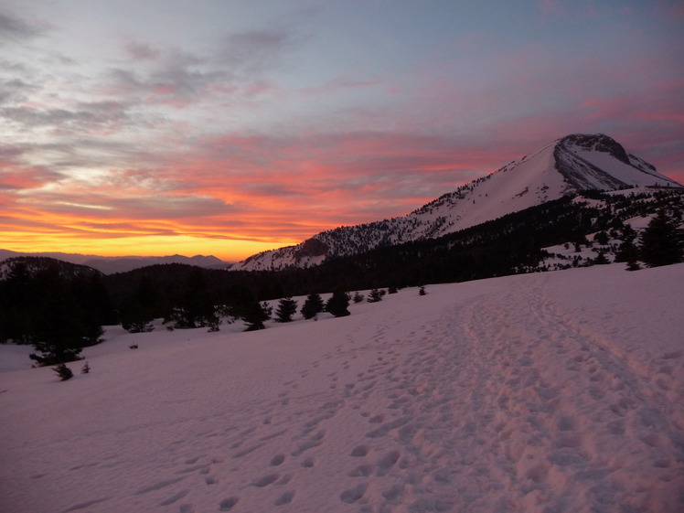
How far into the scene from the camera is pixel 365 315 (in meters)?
20.9

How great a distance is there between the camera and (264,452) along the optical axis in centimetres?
555

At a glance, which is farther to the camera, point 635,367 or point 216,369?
point 216,369

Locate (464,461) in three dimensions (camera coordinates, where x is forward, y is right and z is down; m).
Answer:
(4.77, 1.68, 2.80)

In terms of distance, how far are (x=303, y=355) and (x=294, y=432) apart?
5.85 m

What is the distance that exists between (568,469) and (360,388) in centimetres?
439

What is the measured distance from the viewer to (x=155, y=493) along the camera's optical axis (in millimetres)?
4695

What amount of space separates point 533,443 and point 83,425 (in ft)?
29.5

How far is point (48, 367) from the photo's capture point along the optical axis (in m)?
20.5

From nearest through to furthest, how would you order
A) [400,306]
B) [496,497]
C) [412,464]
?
[496,497] < [412,464] < [400,306]

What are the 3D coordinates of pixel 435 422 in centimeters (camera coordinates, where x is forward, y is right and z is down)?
(592, 159, 283)

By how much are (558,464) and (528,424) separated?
3.43ft

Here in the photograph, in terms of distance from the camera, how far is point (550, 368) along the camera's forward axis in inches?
297

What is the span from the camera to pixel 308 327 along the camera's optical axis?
18844mm

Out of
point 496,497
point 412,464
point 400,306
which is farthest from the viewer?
point 400,306

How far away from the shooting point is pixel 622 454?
14.6ft

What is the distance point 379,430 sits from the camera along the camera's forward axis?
19.2 feet

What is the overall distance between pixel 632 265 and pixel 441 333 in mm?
22996

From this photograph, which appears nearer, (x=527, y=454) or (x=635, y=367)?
(x=527, y=454)

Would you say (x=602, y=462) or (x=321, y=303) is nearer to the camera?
(x=602, y=462)

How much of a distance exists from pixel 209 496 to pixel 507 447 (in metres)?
4.13

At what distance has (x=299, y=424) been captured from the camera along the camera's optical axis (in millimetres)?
6441

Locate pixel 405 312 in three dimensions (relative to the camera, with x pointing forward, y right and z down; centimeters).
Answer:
(1953, 356, 312)
